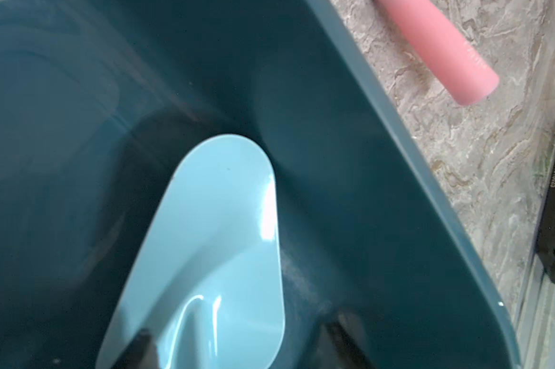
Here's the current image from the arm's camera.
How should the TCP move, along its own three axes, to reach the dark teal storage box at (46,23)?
Move the gripper 5.8 centimeters to the left, 7.8 centimeters up and 4.0 centimeters forward.
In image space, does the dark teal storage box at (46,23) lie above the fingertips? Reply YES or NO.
YES.
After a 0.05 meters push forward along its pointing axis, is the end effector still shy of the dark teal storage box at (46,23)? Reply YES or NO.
NO
